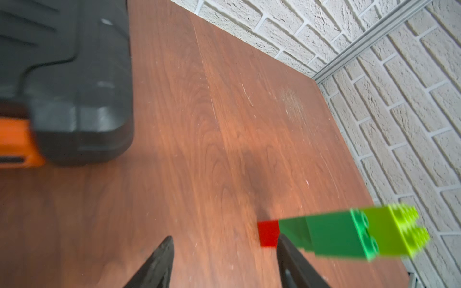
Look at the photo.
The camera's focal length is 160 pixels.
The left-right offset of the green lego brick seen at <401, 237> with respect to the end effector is 124 mm to the right.
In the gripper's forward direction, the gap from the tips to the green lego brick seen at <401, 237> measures 13 mm.
